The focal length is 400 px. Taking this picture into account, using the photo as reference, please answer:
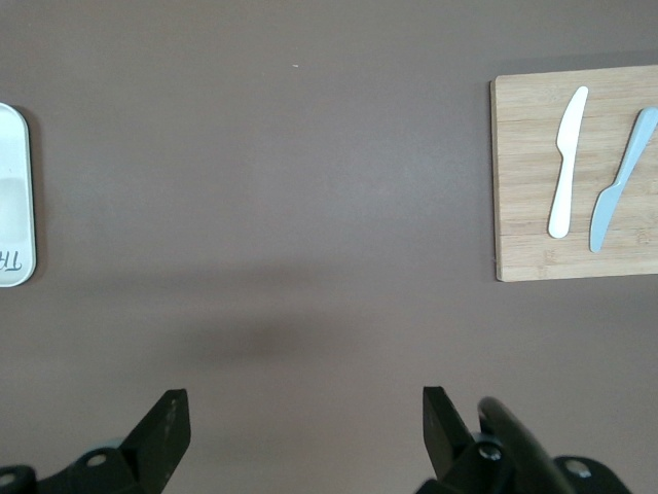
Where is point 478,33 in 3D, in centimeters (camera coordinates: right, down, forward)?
(17.1, -25.0, 45.9)

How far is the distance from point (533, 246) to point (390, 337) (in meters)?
0.20

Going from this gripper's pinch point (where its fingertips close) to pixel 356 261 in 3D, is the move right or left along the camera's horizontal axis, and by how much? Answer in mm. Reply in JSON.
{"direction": "right", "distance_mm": 41}

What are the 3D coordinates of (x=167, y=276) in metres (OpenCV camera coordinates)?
(-0.202, 0.034, 0.488)

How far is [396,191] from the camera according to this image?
1.558 ft

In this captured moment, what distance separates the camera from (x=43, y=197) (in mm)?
483

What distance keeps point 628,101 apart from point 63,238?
689 mm

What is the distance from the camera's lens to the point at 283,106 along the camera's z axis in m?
0.47

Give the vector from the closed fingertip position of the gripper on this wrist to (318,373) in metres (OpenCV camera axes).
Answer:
(-0.006, 0.095, 0.330)

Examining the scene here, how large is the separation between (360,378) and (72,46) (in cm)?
52.8

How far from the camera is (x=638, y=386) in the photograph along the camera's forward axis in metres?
0.49

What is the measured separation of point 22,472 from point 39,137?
1.661 ft

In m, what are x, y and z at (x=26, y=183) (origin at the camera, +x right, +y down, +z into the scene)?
(-0.371, -0.079, 0.478)

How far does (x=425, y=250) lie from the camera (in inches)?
18.89

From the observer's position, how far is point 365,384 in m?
0.49

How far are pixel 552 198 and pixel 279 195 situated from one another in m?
0.32

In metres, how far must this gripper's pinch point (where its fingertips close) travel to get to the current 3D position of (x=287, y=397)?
0.36

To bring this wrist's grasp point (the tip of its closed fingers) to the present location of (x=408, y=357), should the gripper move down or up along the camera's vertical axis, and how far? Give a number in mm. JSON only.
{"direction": "down", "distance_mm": 75}

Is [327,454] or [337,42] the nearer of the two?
[337,42]

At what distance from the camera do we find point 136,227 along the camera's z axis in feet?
1.59

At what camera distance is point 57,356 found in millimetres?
498

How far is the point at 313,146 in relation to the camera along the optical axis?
0.47 m

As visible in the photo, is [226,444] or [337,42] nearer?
[337,42]

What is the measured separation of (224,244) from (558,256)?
397 millimetres
